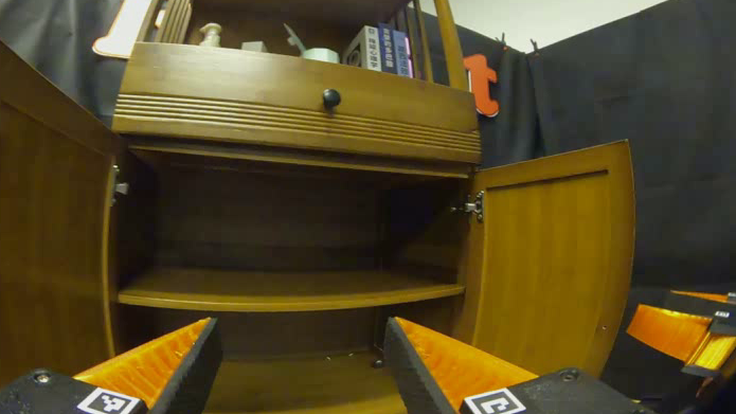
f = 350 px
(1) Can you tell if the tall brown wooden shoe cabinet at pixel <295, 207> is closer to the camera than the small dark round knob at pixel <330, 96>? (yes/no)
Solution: No.
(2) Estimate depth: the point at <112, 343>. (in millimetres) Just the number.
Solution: 280
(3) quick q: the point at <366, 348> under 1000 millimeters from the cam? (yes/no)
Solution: Yes.
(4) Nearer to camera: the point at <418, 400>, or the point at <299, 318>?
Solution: point at <418, 400>
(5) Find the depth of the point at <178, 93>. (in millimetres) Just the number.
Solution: 330
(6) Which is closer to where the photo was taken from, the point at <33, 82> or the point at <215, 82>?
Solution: point at <33, 82>
